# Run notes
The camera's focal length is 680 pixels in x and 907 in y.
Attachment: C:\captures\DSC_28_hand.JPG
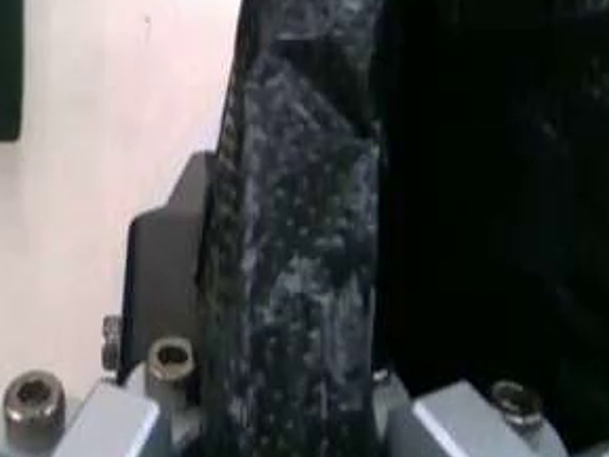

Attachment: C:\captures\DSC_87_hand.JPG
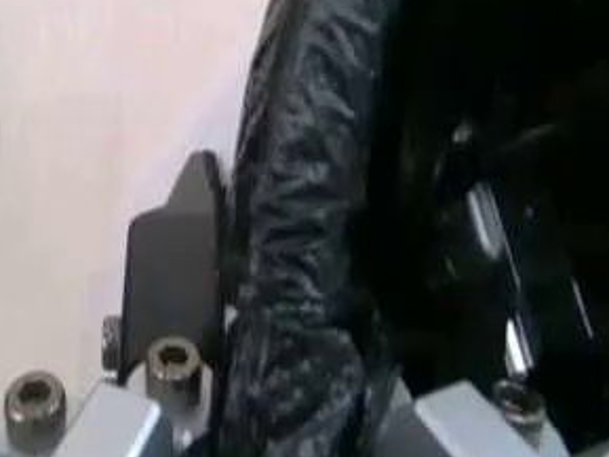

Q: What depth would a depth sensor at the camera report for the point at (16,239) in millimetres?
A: 508
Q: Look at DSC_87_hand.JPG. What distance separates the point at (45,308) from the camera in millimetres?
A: 550
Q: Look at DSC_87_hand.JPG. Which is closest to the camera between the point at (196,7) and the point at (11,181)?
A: point at (11,181)
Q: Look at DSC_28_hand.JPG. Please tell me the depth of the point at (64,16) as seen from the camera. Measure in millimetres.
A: 393
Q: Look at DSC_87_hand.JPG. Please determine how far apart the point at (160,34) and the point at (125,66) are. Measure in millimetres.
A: 38
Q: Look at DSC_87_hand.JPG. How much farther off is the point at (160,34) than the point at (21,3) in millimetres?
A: 98
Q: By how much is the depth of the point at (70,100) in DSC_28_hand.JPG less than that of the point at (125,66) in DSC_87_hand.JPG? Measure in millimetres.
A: 116
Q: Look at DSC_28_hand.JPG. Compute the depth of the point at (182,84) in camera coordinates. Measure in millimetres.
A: 464
